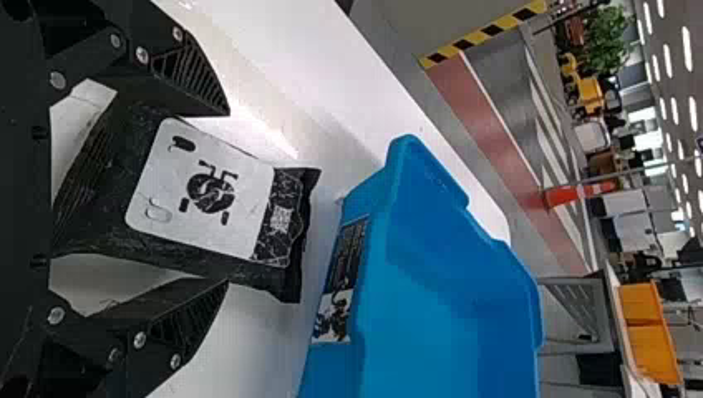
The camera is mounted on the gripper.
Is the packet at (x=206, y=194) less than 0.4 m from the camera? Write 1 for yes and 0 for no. 1
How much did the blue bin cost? Can't tell from the photo.
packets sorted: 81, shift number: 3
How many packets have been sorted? 81 packets have been sorted.
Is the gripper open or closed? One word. Open
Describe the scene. A black gripper is at a black packet with a white label, on a white surface beside an empty-looking blue plastic bin. The view is turned sideways, and behind the table is a large indoor space with floor markings, an orange and white cone, plants and orange bins.
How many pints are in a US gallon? There are 8 pints in a US gallon.
